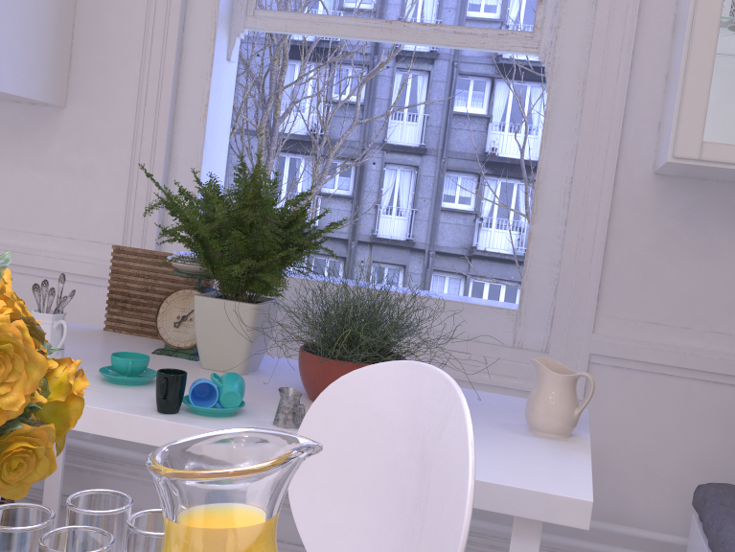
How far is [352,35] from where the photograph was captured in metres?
2.61

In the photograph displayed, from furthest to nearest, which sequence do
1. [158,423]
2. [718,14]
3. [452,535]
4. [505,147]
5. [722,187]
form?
[505,147] → [722,187] → [718,14] → [158,423] → [452,535]

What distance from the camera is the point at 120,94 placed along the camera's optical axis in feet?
8.73

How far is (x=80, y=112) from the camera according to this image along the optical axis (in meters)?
2.70

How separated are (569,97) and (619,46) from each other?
0.19 metres

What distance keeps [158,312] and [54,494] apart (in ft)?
2.20

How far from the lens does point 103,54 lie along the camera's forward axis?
2.67m

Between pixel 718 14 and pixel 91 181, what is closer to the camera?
pixel 718 14

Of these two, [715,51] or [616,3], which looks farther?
[616,3]

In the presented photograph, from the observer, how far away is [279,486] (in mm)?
532

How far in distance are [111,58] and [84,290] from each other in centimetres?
73

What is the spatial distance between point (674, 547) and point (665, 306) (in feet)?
2.20

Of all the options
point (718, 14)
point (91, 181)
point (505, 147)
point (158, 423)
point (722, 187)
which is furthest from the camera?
point (505, 147)

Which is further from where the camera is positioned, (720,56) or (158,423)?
(720,56)

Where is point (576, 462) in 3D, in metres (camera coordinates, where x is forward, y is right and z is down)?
(1.60, 0.40, 0.35)

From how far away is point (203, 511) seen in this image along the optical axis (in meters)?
0.51

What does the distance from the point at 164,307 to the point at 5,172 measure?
98 cm

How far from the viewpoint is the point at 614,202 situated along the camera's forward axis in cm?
232

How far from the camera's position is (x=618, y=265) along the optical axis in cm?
232

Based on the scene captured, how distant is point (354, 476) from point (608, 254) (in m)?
1.32

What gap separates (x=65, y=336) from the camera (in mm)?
1758

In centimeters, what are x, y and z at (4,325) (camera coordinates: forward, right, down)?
(58, -24, 3)

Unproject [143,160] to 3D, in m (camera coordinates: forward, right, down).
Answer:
(2.65, -0.69, -0.36)
